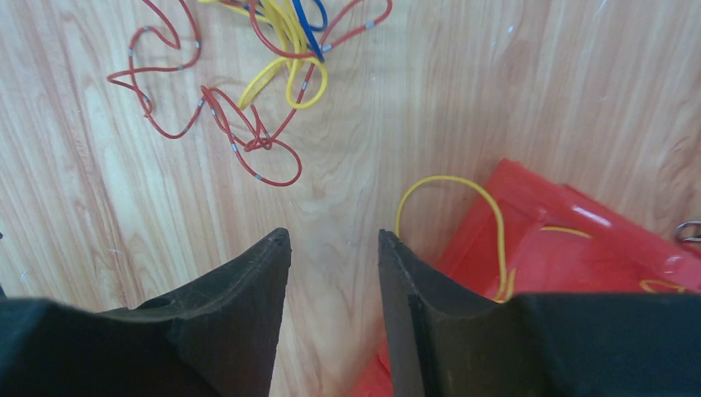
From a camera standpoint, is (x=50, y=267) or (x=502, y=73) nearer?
(x=502, y=73)

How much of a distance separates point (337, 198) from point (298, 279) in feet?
0.18

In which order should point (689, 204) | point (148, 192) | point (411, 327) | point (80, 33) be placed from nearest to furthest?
point (411, 327) < point (80, 33) < point (148, 192) < point (689, 204)

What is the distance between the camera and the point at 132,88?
0.15 metres

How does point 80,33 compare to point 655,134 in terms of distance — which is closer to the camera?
point 80,33

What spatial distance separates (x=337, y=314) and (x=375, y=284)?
0.101 feet

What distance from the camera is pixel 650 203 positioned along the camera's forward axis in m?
0.19

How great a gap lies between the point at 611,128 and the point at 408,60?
4.29 inches

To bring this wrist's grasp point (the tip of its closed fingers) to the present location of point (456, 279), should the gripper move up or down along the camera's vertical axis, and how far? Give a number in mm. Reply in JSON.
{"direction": "down", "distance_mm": 19}

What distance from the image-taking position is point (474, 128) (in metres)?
0.17

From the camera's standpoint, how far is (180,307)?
7.0 cm

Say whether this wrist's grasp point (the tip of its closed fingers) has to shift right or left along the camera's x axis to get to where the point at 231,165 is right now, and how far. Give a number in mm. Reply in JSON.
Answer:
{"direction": "left", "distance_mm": 50}

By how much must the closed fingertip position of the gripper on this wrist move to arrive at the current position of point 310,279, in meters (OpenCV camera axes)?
(-0.015, 0.028, 0.050)

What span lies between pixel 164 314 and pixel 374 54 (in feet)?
0.43

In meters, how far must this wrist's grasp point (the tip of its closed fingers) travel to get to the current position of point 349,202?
0.04

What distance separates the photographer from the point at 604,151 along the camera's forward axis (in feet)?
0.59

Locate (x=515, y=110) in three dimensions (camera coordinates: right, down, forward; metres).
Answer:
(0.080, -0.041, 0.168)

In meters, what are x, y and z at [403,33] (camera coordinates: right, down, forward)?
(0.024, -0.070, 0.151)

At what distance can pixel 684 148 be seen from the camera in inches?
7.13

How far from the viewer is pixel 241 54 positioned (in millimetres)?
150

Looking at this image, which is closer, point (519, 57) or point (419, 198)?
point (519, 57)

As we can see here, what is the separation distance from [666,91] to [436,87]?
11.3cm

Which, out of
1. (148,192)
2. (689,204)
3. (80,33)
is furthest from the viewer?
(689,204)

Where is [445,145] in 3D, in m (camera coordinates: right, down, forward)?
(0.048, -0.025, 0.173)

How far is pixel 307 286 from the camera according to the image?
0.20m

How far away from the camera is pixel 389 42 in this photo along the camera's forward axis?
152 millimetres

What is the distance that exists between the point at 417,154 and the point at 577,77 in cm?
8.1
